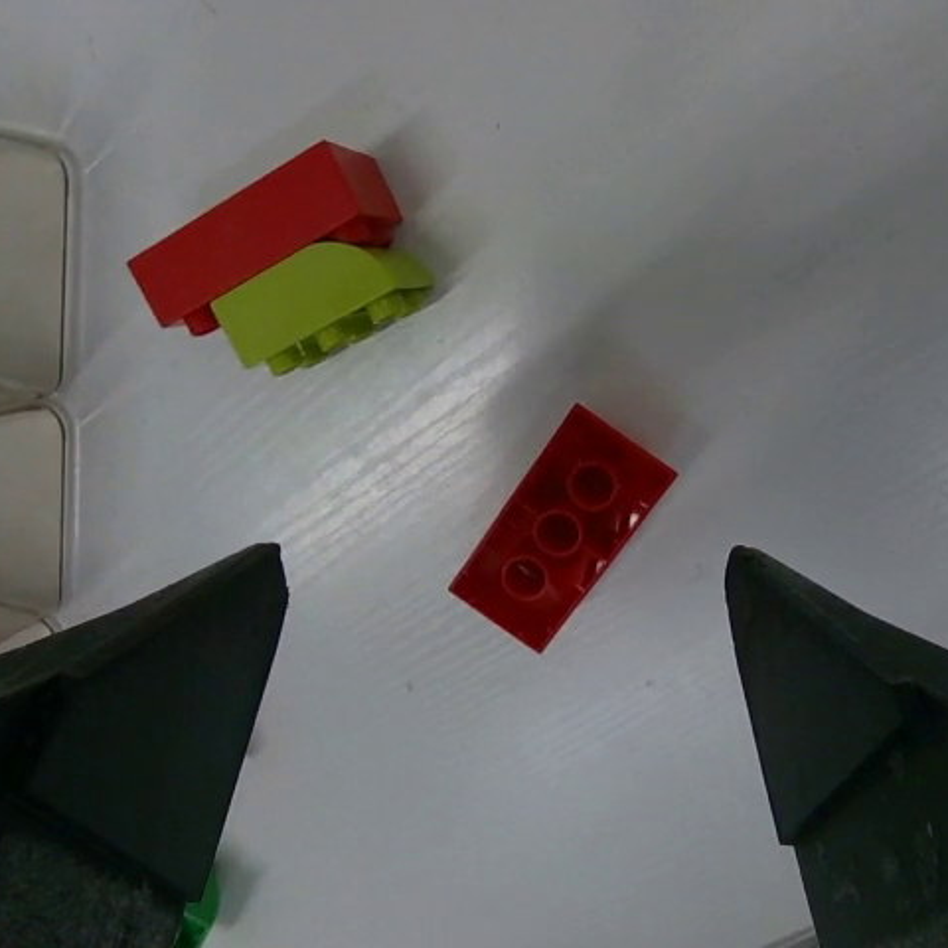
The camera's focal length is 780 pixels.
Q: Which direction, left or right as seen by the camera, moves the red lego located at <591, 484> horizontally farther from the yellow-green lego located at <332, 295>?
A: right
Q: Seen from the camera, which direction should I sweep my arm to get from the red lego located at <591, 484> over to the yellow-green lego located at <332, 295>: right or left?
A: left
